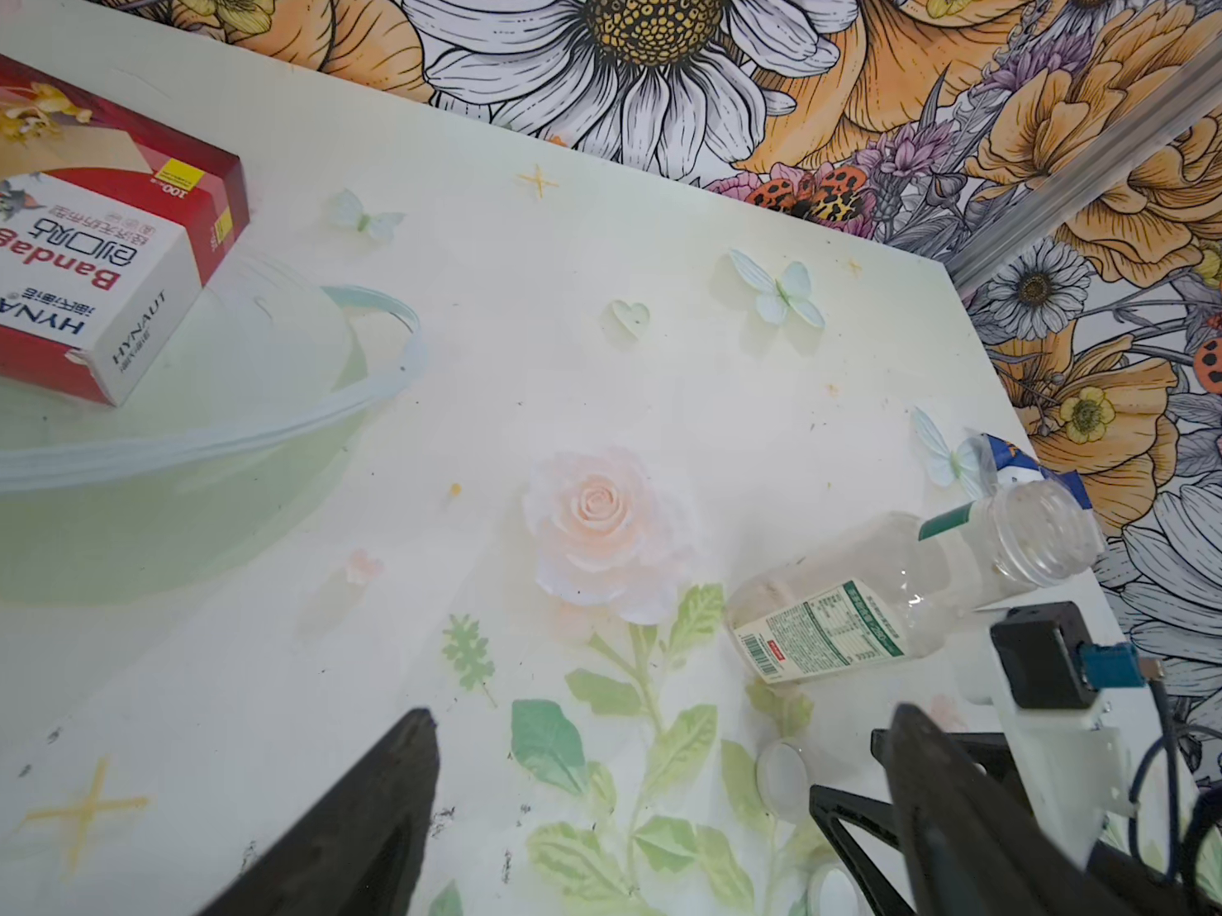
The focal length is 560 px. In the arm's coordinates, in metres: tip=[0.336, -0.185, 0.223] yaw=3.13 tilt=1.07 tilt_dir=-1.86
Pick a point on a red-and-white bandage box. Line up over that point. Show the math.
Red-and-white bandage box: pixel (56, 230)
Going straight down, the gripper lands at: (464, 765)
Error right in the picture ~ -0.214 m
Error up in the picture ~ 0.190 m
Picture right, in the arm's axes = (cos(yaw), sin(yaw)) = (cos(3.13), sin(3.13)) = (-1.000, 0.012)
Picture up, in the arm's axes = (-sin(yaw), cos(yaw)) = (-0.012, -1.000)
Move = error right * picture right + error up * picture up = -0.214 * (-1.000, 0.012) + 0.190 * (-0.012, -1.000) = (0.212, -0.193) m
Target = tip + move = (0.336, -0.185) + (0.212, -0.193) = (0.548, -0.378) m
Distance to move = sqrt(0.212**2 + (-0.193)**2) = 0.287 m
Lined up before the move (within 0.02 m)? 0.287 >= 0.02, so no
